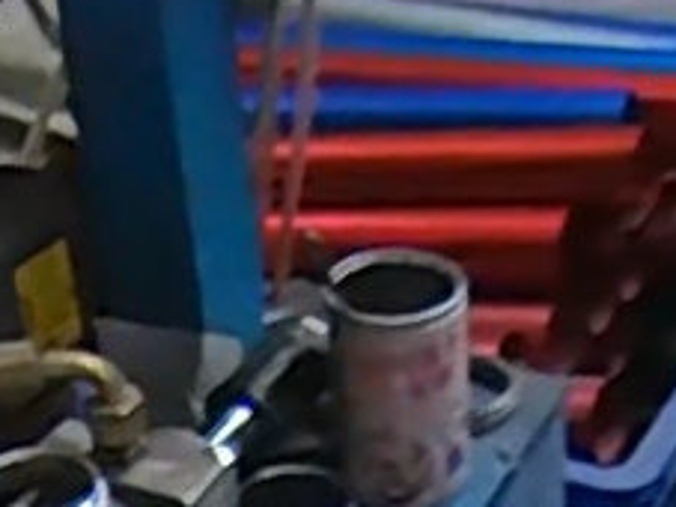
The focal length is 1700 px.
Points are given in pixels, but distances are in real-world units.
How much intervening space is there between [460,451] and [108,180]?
0.694 feet

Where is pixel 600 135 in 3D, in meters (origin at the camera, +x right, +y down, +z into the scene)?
(0.154, -0.069, 1.035)

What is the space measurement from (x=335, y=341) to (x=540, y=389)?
0.138 meters

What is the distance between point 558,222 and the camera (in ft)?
3.394

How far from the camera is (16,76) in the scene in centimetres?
120.0

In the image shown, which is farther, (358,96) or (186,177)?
(358,96)

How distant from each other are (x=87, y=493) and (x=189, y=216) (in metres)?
0.171

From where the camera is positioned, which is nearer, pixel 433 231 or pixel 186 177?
pixel 186 177

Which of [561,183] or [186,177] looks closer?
[186,177]

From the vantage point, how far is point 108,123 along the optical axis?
0.802 metres

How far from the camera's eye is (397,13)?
4.020 ft

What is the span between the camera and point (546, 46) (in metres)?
1.145

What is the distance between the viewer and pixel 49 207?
84.2 cm

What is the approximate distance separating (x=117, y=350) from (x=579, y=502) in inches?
11.07

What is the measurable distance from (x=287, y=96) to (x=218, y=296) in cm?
24.0

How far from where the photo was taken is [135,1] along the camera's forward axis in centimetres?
75.3

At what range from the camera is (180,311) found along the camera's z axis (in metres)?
0.822

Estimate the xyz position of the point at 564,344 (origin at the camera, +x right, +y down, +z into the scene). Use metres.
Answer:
(0.138, 0.056, 1.057)

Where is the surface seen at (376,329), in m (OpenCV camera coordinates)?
(0.017, 0.033, 0.752)

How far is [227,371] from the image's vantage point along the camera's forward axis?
2.703 feet

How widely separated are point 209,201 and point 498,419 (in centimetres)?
17.9
